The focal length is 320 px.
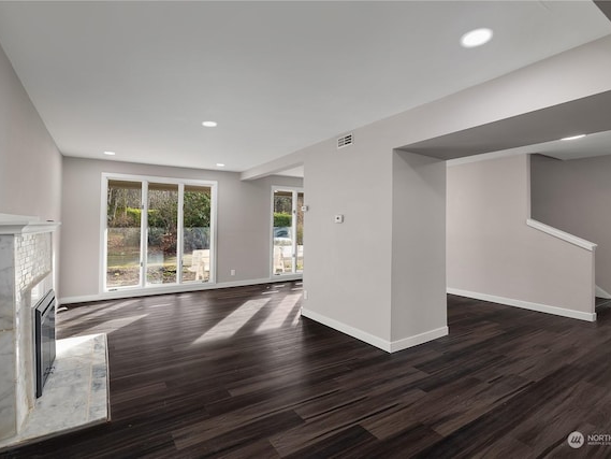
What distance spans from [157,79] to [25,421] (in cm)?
273

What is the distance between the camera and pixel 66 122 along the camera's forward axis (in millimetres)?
3718

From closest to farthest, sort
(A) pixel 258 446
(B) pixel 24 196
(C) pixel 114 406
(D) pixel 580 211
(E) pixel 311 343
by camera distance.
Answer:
(A) pixel 258 446 → (C) pixel 114 406 → (B) pixel 24 196 → (E) pixel 311 343 → (D) pixel 580 211

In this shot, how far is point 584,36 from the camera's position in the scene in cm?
201

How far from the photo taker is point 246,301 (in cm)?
576

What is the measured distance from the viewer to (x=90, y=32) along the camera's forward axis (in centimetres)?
200

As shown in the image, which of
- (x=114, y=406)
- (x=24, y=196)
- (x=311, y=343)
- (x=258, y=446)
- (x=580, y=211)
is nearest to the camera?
(x=258, y=446)

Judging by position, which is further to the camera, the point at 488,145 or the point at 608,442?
the point at 488,145

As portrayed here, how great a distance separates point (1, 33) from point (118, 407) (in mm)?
2700

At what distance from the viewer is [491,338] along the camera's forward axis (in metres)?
3.93

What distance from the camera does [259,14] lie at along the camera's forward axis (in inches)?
71.6

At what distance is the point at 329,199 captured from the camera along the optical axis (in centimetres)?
440

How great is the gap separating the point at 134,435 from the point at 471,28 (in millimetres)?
3394

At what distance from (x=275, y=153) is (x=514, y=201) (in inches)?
166

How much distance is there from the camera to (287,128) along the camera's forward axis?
12.9 ft

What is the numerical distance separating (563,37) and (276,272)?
264 inches

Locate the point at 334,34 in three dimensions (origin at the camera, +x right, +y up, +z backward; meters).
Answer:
(0.19, 1.24, -2.02)

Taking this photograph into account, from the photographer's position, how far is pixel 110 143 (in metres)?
4.70

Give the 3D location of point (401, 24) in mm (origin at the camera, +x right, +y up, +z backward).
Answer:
(578, 1240, -1909)

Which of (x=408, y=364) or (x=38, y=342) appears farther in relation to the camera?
(x=408, y=364)

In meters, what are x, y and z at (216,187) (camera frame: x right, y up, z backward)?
(-1.98, 0.93, -6.99)

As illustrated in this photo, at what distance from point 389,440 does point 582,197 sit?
6389mm

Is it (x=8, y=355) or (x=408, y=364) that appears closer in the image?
(x=8, y=355)
